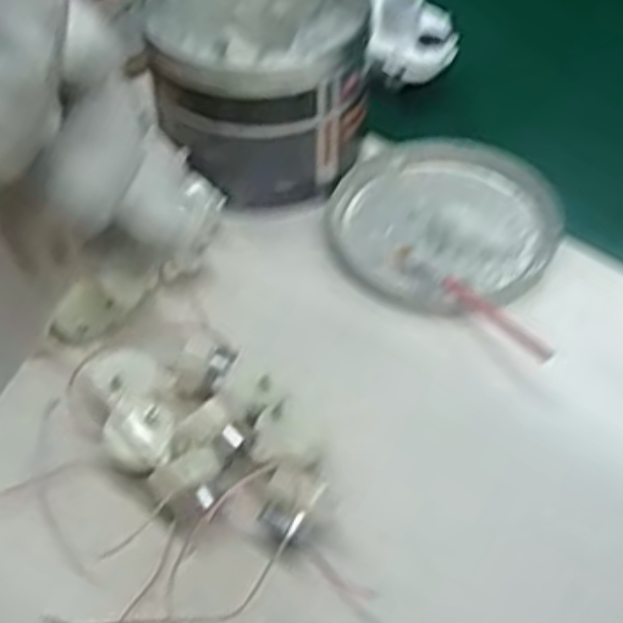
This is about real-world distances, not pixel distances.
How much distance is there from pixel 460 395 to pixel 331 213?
0.15 metres

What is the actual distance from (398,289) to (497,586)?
182 millimetres

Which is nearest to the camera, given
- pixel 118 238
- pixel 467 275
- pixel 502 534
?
pixel 118 238

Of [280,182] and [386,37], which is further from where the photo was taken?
[386,37]

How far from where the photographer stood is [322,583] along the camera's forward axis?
0.43 metres

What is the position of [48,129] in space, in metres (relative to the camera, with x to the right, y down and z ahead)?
(-0.057, -0.039, 0.219)

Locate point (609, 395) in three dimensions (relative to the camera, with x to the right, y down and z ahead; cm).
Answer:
(15.1, 4.2, 50.4)

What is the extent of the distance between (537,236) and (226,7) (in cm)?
24.1

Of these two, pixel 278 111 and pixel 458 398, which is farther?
pixel 278 111

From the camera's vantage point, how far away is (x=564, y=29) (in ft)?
3.08

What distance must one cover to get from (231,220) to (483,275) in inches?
5.88

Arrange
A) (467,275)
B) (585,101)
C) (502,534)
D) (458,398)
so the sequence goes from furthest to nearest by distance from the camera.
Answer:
(585,101) > (467,275) > (458,398) > (502,534)

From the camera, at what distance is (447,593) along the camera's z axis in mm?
432

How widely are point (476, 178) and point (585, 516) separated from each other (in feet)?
0.77

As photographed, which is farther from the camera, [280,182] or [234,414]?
[280,182]

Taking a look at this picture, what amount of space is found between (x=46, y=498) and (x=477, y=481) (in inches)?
7.99

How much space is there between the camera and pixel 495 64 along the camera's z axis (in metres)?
0.96

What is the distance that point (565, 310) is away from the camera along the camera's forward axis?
540 mm

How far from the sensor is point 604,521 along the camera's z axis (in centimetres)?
45.8

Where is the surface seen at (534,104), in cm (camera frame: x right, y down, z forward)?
(21.2, -19.6, 96.9)

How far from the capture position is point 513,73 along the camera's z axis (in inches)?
37.91

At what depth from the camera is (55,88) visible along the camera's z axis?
21.5cm

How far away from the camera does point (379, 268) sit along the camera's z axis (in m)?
0.57
